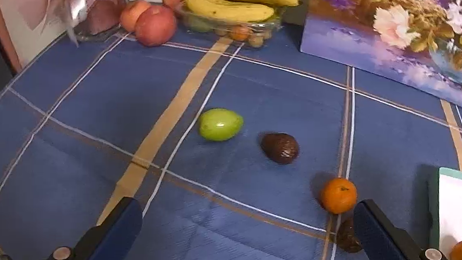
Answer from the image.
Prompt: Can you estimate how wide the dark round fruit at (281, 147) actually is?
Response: About 4.2 cm.

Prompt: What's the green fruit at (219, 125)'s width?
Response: About 5.1 cm.

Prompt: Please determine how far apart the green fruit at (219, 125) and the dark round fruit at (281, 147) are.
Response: About 7.4 cm.

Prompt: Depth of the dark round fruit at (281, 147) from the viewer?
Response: About 27.5 cm.

